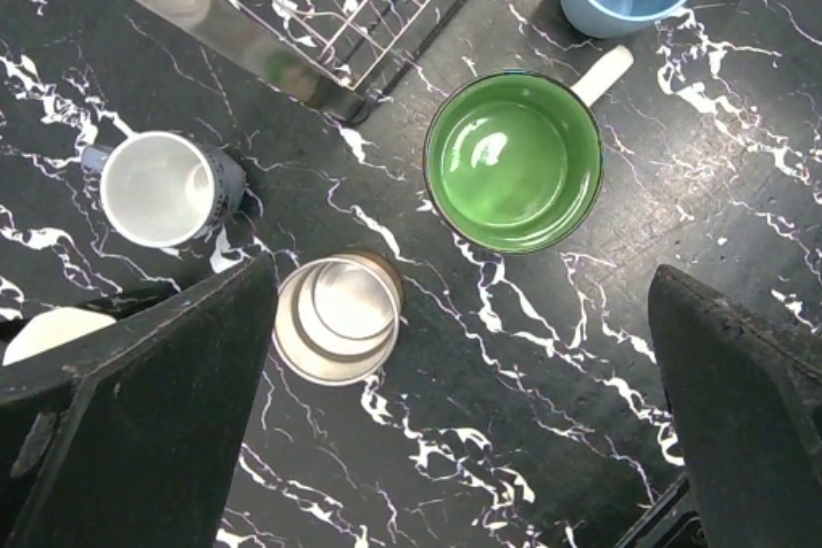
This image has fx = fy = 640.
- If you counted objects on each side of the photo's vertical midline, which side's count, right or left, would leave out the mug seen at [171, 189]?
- right
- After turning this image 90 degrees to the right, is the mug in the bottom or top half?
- top
